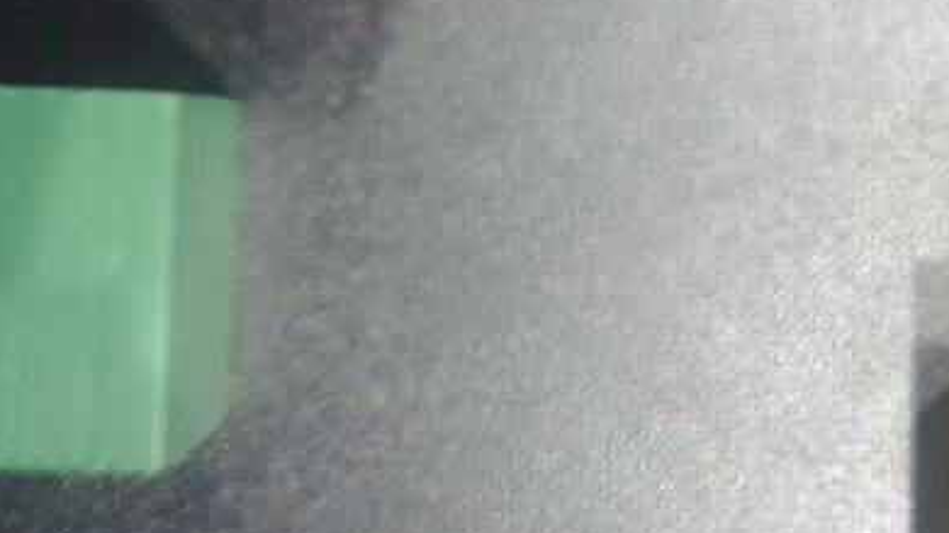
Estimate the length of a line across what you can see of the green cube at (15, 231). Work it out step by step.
Physical size ≈ 2.6 cm
Edges: (7, 468), (21, 87)
Apparent size = √((21 - 7)² + (468 - 87)²) = 381 px
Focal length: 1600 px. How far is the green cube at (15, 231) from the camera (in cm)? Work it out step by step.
Distance = focal length · physical size / apparent size = 1600 · 2.6 / 381 = 10.9 cm
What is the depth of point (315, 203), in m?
0.126
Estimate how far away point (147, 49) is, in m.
0.127
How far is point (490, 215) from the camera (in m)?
0.126
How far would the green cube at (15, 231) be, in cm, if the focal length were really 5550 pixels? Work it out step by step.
Distance = focal length · physical size / apparent size = 5550 · 2.6 / 381 = 37.9 cm
